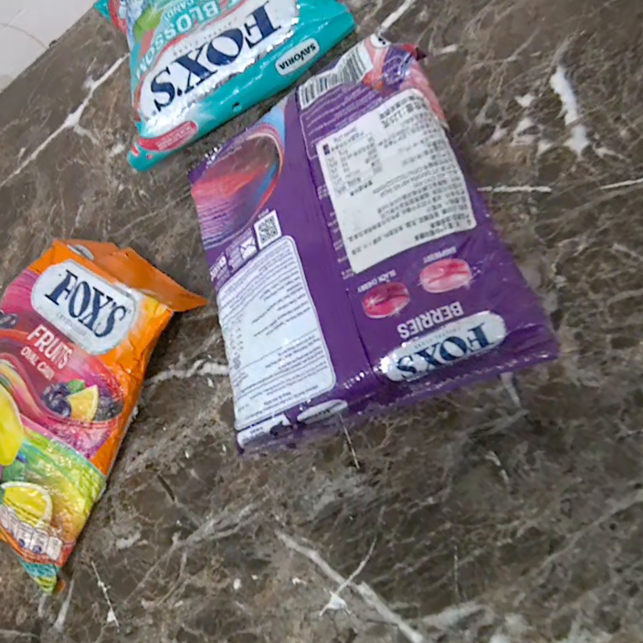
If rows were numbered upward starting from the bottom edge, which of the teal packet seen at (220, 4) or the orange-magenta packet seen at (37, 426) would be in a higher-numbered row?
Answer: the teal packet
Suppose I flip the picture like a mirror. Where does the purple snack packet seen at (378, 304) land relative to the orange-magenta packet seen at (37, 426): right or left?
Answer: left
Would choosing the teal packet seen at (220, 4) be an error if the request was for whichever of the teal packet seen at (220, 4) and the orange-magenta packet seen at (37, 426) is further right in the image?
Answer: no
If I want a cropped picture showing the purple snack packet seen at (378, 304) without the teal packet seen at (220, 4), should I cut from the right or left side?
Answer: left
